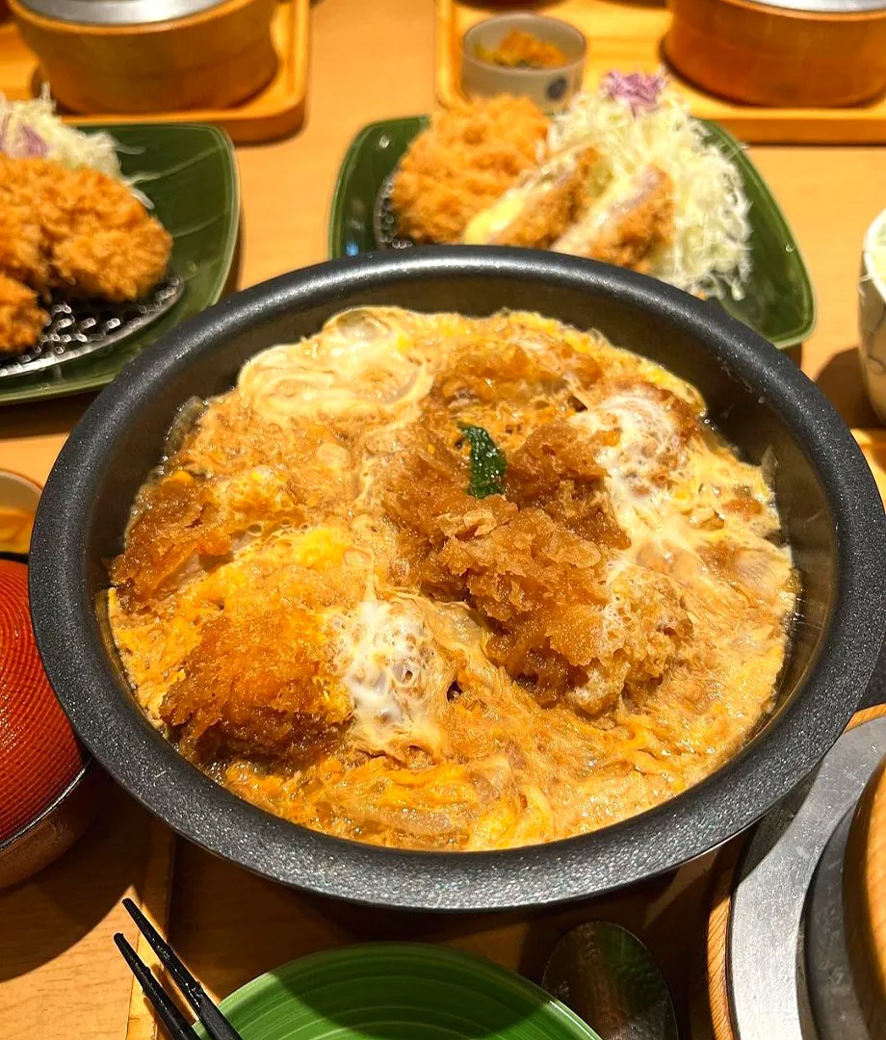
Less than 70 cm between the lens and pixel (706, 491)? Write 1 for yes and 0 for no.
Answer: 1
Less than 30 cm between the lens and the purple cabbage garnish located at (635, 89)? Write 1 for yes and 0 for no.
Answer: 0
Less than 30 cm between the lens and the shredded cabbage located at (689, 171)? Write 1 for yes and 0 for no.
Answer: 0
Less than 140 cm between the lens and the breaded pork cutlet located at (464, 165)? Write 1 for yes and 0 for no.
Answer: 1
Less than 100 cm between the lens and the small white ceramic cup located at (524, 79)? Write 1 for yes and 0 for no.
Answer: 1
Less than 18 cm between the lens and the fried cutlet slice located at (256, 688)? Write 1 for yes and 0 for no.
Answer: 0
